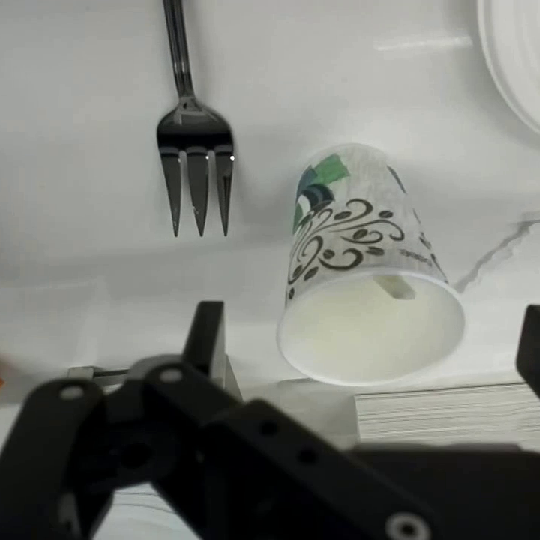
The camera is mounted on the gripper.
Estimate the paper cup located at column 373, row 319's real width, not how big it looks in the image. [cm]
7 centimetres.
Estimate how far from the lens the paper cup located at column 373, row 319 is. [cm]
27 centimetres.
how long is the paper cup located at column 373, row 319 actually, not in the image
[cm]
12 centimetres.
